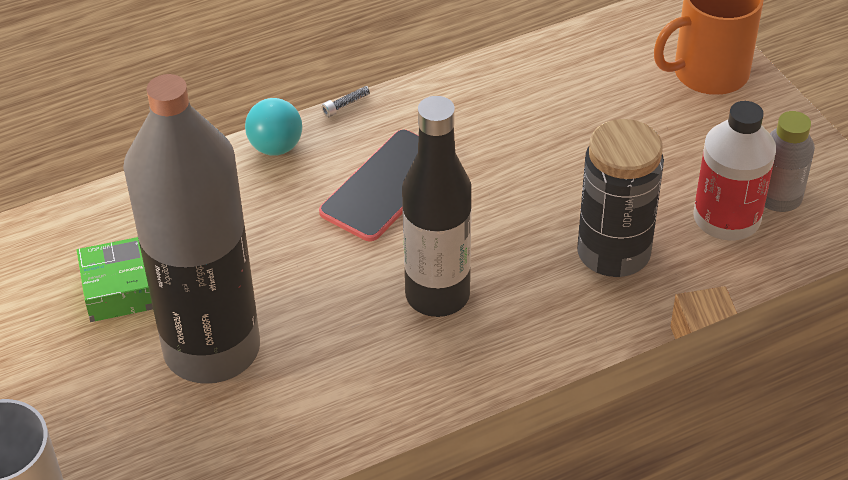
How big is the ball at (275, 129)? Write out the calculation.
Physical size: about 5.6 cm
Edge pixels: (258, 103), (289, 150)
Apparent size = sqrt((289 - 258)^2 + (150 - 103)^2) = 56 px
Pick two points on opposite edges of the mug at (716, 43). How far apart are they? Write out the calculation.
Physical size: about 10.1 cm
Edge pixels: (660, 33), (753, 50)
Apparent size = sqrt((753 - 660)^2 + (50 - 33)^2) = 95 px
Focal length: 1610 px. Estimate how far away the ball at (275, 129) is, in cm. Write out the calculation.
Depth = focal length * physical size / apparent size = 1610 * 5.6 / 56 = 161.0 cm
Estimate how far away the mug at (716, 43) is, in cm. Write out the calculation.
Depth = focal length * physical size / apparent size = 1610 * 10.1 / 95 = 171.2 cm
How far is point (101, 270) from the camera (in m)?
1.467
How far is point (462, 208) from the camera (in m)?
1.374
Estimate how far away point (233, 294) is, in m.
1.351
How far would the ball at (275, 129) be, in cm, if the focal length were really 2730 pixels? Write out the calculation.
Depth = focal length * physical size / apparent size = 2730 * 5.6 / 56 = 273.0 cm
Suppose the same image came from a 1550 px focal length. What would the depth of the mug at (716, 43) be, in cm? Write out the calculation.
Depth = focal length * physical size / apparent size = 1550 * 10.1 / 95 = 164.8 cm
